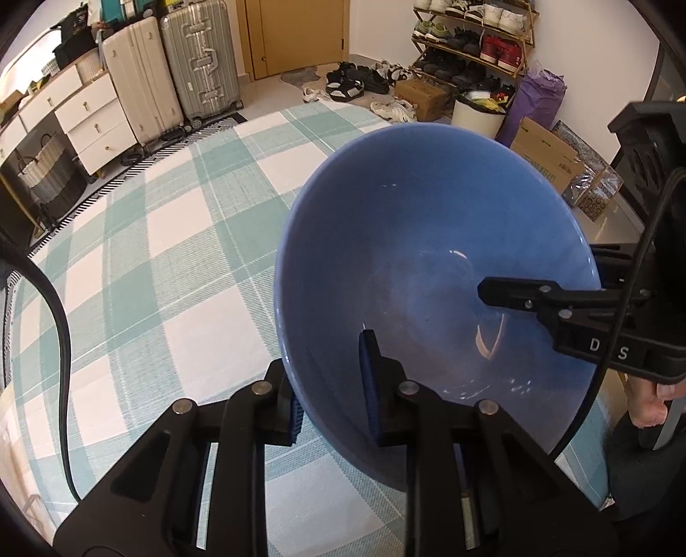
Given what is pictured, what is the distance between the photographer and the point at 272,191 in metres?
0.333

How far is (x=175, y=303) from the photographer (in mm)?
251

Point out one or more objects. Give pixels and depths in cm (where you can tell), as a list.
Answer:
- shoe rack (471, 30)
- green-and-white checked tablecloth (171, 256): 28.3 cm
- black cable (65, 351)
- large blue bowl (428, 256): 18.0 cm

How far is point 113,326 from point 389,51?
2.725 metres

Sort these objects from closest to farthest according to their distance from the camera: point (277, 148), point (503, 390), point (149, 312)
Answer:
point (503, 390), point (149, 312), point (277, 148)

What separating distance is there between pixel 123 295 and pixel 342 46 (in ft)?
9.988

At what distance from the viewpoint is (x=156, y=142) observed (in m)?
1.394

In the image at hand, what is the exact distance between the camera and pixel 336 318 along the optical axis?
0.455ft

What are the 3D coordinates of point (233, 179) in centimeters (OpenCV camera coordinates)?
(-14.6, -12.6, 34.8)

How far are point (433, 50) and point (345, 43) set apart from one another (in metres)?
1.187

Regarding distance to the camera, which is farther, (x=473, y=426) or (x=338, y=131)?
(x=338, y=131)

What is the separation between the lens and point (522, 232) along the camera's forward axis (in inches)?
5.96

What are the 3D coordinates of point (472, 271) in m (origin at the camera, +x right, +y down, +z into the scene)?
(0.103, 0.004, 0.175)

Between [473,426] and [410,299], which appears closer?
[473,426]

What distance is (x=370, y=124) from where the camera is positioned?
1.399ft

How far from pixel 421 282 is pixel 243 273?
184 millimetres

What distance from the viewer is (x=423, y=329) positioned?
0.565 ft

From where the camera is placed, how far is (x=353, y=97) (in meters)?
1.637
